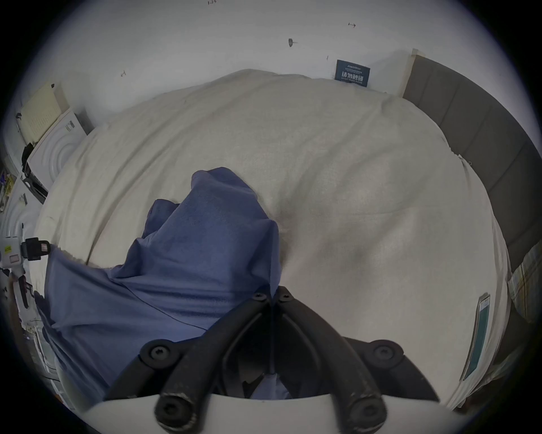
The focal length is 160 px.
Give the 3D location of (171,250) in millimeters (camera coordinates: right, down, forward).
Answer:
(-96, 32, 135)

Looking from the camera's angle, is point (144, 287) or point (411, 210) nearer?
point (144, 287)

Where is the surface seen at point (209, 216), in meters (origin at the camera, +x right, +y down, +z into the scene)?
(-0.055, -0.001, 0.137)

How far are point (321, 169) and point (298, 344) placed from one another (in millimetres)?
190

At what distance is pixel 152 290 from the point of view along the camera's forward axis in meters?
0.126

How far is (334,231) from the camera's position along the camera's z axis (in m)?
0.155

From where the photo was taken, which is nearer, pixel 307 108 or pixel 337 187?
pixel 337 187

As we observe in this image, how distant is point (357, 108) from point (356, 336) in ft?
1.528

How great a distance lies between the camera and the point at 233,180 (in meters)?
0.190

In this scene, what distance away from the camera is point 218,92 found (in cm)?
38.9

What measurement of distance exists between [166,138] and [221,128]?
0.125 m

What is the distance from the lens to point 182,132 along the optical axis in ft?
0.884

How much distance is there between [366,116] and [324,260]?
355 millimetres

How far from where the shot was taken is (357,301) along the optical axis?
0.123m

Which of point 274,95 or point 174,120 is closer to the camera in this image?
point 174,120

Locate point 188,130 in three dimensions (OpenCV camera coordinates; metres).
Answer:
(-0.169, -0.177, 0.270)

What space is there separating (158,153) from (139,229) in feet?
0.524

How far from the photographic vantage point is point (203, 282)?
129 mm

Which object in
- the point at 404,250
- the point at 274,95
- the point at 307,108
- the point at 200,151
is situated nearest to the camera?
the point at 404,250

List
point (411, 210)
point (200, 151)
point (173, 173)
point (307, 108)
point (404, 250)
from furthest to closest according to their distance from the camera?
point (307, 108), point (200, 151), point (173, 173), point (411, 210), point (404, 250)

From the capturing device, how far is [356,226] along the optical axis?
157 mm

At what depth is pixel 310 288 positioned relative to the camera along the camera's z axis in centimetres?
13.2

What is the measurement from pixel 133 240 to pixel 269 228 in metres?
0.180
